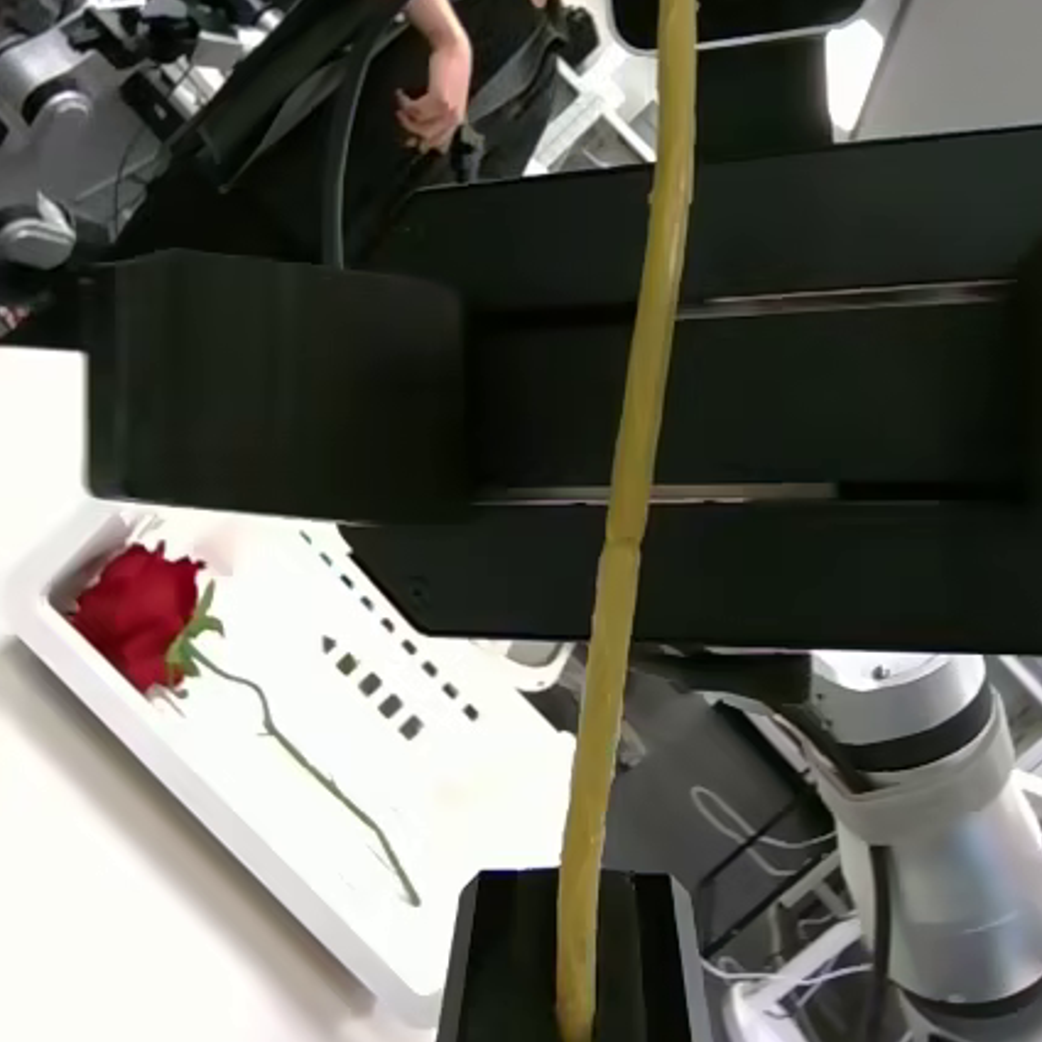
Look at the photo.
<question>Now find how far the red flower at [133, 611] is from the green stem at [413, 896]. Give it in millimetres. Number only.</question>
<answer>282</answer>
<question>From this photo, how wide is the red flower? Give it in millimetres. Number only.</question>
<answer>64</answer>
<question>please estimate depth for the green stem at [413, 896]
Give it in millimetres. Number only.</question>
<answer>672</answer>
